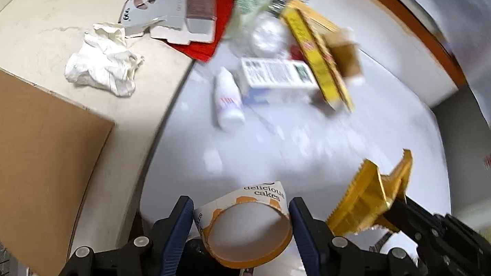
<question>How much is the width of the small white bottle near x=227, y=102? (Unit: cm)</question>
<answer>About 2.4 cm.</answer>
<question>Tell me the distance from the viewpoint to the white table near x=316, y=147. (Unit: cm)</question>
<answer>About 22.7 cm.</answer>
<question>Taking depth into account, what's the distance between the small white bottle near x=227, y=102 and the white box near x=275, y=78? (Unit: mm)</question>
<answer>About 55 mm.</answer>
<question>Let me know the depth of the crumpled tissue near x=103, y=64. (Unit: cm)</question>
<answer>About 14.7 cm.</answer>
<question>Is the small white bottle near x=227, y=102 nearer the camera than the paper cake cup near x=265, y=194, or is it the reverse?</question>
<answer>The paper cake cup.</answer>
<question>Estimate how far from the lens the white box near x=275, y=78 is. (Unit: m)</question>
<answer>About 0.198 m.</answer>
